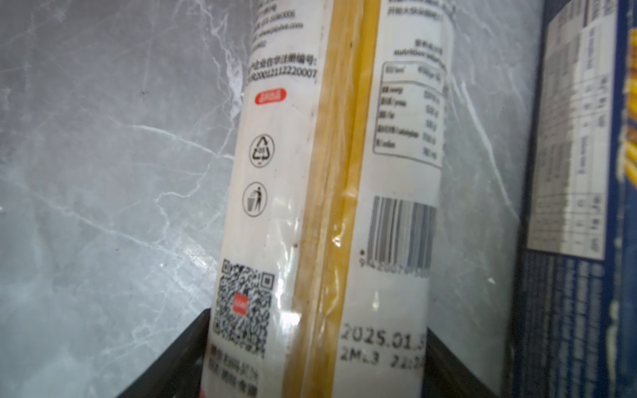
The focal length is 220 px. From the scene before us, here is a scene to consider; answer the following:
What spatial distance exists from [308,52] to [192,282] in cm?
10.1

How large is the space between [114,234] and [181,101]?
6.6 centimetres

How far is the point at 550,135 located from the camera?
93 millimetres

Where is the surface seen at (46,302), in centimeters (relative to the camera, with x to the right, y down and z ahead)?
(-11.9, 4.7, 10.1)

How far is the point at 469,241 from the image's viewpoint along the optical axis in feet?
0.334

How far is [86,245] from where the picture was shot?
10.3cm

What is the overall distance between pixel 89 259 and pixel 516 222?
19.6 cm

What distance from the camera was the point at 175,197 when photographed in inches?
4.11

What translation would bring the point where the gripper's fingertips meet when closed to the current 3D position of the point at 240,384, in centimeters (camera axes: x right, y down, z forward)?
(-1.9, 0.0, -3.2)

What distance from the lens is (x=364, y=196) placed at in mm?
67

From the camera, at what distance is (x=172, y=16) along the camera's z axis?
0.367ft

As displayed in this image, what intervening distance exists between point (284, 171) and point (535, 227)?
106 mm

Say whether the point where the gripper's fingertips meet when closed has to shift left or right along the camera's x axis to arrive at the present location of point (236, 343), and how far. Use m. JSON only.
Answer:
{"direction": "left", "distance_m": 0.020}

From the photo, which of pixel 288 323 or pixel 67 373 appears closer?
pixel 288 323

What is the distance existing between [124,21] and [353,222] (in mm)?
146

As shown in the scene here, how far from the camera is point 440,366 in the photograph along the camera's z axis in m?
0.064

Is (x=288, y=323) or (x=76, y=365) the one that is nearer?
(x=288, y=323)

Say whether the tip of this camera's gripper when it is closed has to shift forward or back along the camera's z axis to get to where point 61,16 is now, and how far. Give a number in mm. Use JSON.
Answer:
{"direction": "forward", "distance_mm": 18}

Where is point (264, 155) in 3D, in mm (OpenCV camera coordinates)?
(-15, -11, 73)

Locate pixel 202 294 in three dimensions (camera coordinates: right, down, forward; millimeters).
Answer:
(-49, 43, 101)

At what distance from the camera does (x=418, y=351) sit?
0.068 metres

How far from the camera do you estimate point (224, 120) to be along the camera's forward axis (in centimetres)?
10.7

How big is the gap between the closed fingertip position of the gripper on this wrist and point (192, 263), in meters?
0.057

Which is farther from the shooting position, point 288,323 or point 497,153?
point 497,153

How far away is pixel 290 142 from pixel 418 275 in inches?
2.18
